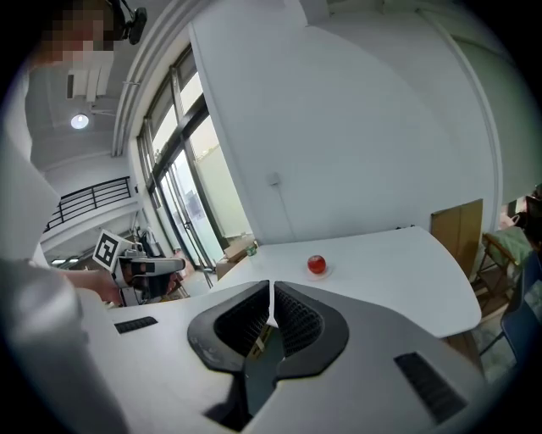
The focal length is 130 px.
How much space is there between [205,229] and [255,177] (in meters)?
1.486

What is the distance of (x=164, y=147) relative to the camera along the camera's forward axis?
174.7 cm

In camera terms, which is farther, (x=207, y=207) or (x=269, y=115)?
(x=207, y=207)

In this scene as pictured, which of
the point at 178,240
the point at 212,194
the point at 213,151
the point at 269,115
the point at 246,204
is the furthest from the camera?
the point at 178,240

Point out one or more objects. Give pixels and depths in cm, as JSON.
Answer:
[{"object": "pale plate", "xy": [325, 275], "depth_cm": 48.5}]

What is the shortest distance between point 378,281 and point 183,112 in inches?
112.78

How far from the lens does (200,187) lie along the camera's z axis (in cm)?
168.0

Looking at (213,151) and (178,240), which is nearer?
(213,151)

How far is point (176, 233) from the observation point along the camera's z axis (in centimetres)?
251.4

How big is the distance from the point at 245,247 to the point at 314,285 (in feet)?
2.392

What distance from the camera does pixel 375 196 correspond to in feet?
2.150

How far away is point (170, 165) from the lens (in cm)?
193.6

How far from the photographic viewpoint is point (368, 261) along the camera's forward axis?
0.443 metres

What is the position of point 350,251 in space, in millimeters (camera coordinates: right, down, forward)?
(380, 165, 562)

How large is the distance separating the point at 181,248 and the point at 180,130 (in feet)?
7.991

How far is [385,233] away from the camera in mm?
548

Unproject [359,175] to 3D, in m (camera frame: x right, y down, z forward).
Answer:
(0.523, -0.251, 0.666)

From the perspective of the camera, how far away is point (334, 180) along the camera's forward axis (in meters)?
0.741
